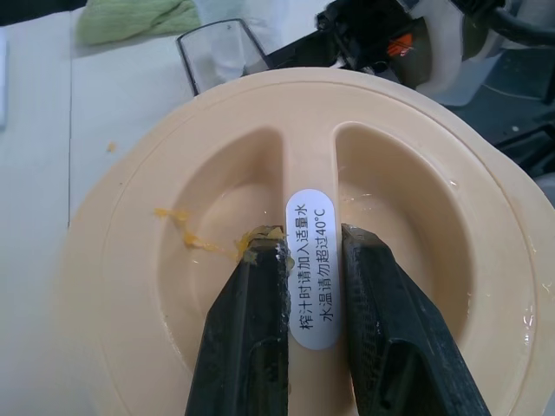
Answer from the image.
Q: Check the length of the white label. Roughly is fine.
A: roughly 4 centimetres
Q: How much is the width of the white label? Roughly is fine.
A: roughly 1 centimetre
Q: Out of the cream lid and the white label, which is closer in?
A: the white label
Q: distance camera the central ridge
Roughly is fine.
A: roughly 10 centimetres
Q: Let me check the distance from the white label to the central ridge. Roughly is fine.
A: roughly 3 centimetres
